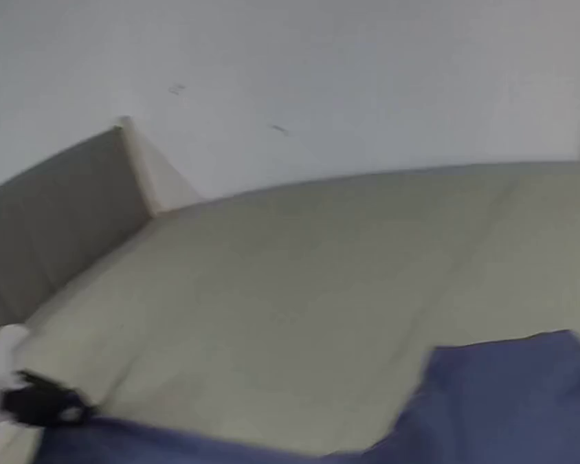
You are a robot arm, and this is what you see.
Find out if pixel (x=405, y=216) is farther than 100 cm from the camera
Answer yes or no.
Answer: no
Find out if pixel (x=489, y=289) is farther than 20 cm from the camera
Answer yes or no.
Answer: yes
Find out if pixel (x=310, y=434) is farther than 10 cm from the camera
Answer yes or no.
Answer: yes
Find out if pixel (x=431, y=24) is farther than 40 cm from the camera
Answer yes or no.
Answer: yes
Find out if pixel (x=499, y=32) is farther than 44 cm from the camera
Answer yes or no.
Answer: yes
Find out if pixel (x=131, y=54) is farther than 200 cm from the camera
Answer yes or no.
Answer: no
